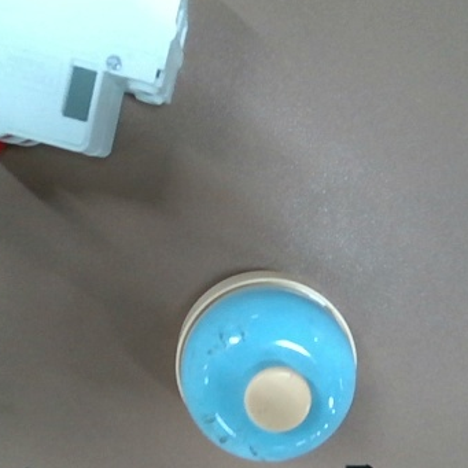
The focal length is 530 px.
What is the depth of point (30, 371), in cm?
19.7
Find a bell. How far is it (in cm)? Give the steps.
Position in the image: (265, 384)
Edge pixels: (266, 273), (266, 460)
Apparent size = 460 - 273 = 187 px
True size ≈ 6.2 cm
Depth = focal length · true size / apparent size = 530 · 6.2 / 187 = 17.6 cm
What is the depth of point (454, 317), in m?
0.20
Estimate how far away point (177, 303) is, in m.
0.19
